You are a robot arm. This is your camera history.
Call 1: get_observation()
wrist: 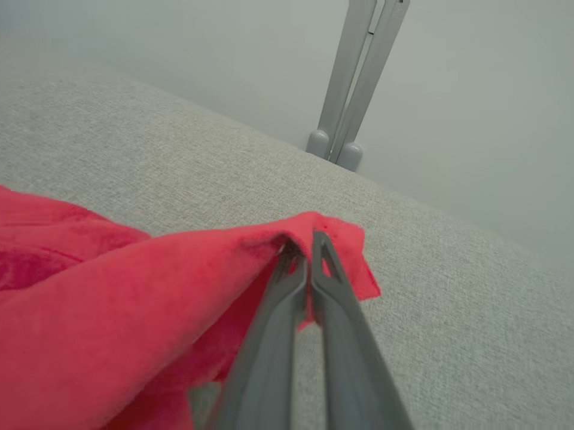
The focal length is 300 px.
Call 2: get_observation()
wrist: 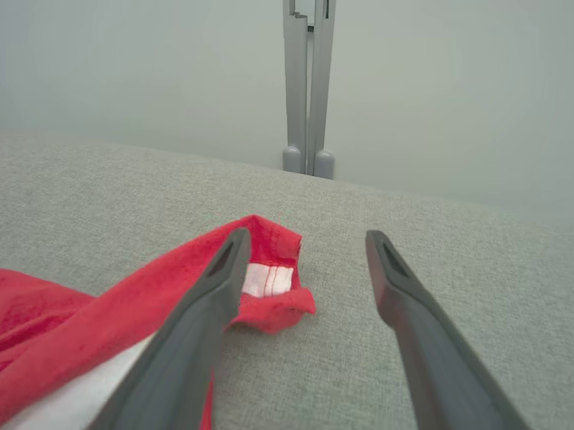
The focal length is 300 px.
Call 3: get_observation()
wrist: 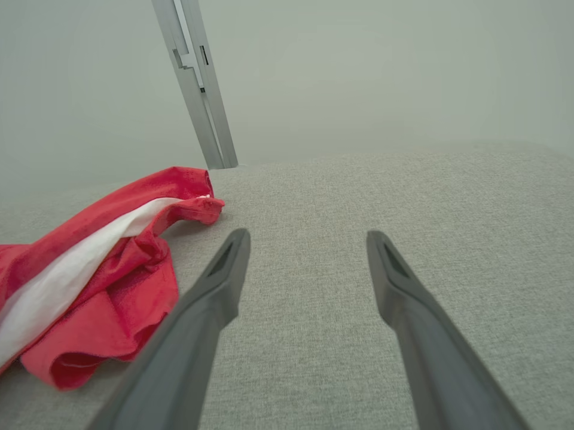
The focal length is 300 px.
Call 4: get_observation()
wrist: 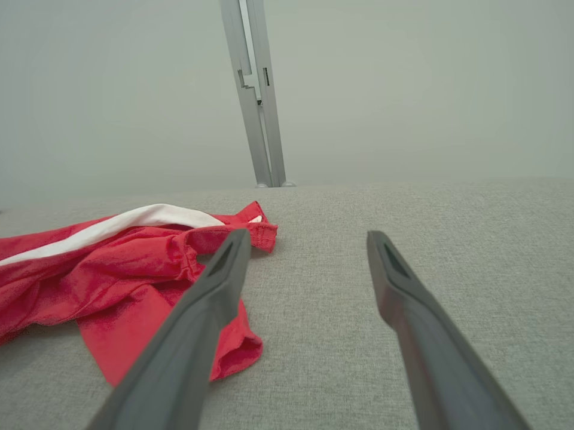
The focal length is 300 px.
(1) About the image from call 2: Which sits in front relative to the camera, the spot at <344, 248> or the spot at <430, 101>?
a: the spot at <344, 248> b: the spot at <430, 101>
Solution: a
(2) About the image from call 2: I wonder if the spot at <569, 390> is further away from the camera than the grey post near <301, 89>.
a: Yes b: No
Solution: b
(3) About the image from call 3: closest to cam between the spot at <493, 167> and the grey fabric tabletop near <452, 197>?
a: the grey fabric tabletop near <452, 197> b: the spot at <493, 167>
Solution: a
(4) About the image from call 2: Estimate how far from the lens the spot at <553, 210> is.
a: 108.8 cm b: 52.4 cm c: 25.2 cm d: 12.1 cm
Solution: b
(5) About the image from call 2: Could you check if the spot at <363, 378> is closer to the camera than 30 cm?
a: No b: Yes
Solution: b
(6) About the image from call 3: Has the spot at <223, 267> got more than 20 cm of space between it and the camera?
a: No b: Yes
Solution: a
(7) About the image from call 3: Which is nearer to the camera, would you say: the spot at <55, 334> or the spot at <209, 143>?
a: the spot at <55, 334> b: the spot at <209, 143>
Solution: a
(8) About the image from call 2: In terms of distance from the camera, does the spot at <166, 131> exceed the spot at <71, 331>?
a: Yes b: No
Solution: a
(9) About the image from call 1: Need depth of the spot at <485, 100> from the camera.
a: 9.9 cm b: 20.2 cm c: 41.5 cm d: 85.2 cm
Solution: c
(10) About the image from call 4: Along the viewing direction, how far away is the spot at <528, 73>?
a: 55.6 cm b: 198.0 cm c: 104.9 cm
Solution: a
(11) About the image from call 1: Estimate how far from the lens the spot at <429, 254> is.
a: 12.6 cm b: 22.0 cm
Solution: b
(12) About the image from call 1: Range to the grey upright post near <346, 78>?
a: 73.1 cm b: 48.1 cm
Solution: b
